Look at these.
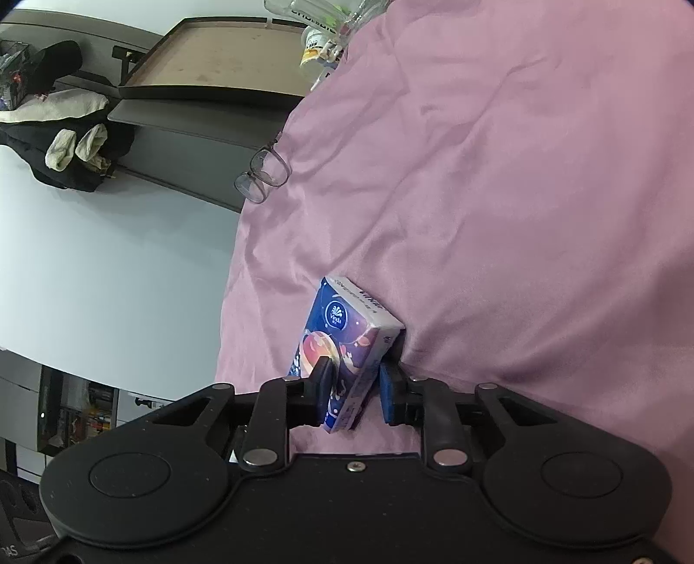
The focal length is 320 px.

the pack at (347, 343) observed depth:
136mm.
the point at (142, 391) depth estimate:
1047mm.
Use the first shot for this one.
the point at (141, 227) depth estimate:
1188mm.
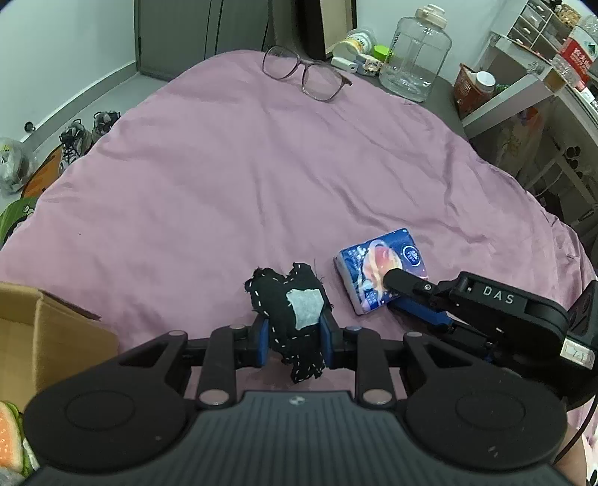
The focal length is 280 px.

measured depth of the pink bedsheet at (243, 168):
251mm.
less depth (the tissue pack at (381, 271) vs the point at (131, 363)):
The point at (131, 363).
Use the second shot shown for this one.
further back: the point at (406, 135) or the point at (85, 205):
The point at (406, 135).
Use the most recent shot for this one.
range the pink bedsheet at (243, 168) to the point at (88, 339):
197mm.
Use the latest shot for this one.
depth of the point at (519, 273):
270mm.
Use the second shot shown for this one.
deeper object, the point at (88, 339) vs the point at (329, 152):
The point at (329, 152).
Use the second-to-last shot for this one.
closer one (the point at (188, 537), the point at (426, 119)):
The point at (188, 537).
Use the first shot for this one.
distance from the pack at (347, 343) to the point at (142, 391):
1313mm.
